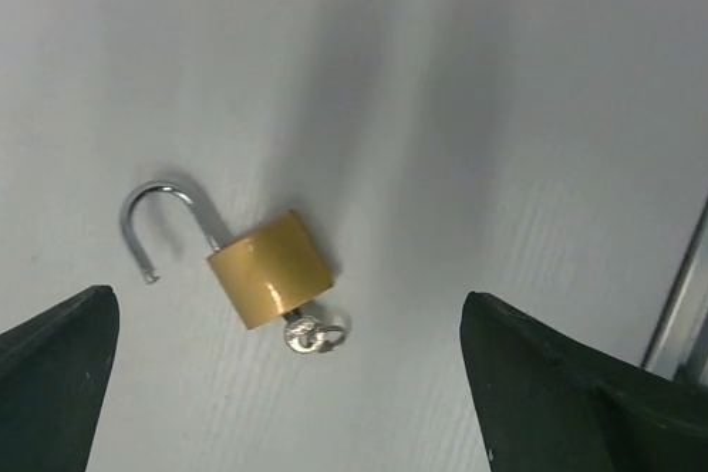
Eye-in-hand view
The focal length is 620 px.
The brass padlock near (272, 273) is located seventy millimetres from the end effector's fingertips.
